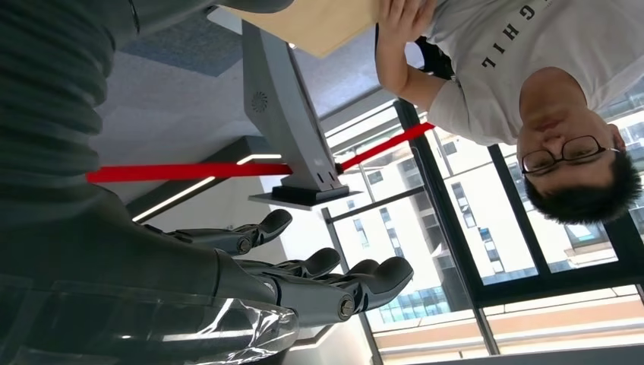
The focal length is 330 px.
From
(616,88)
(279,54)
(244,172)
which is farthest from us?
(279,54)

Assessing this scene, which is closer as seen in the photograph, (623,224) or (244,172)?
(244,172)

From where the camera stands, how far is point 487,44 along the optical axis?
2.670ft

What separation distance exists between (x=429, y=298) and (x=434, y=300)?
0.05m

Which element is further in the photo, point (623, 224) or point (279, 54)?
point (623, 224)

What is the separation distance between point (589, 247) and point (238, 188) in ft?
10.62

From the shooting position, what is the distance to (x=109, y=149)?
2566mm

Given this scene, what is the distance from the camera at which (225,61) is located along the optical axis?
1.95 meters

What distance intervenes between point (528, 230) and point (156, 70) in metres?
3.21

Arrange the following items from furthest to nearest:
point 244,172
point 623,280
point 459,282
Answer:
point 459,282
point 623,280
point 244,172

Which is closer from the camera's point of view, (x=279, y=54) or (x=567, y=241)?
(x=279, y=54)

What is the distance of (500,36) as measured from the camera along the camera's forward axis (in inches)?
31.27

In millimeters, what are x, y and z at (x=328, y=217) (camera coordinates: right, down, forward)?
(83, 378, 4041)

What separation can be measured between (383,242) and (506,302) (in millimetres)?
1309

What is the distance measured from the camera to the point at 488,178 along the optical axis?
3152 millimetres

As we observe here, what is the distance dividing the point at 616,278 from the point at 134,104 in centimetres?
383.3

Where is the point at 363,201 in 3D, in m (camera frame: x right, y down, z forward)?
(0.484, 0.162, 3.806)

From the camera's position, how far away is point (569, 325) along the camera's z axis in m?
2.92

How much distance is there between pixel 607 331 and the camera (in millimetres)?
2790

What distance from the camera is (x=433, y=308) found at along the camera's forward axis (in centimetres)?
349.2

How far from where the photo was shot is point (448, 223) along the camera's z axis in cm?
325.6

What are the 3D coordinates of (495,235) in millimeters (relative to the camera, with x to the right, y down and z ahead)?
(1674, 464, 3133)

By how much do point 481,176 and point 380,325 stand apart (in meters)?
2.01
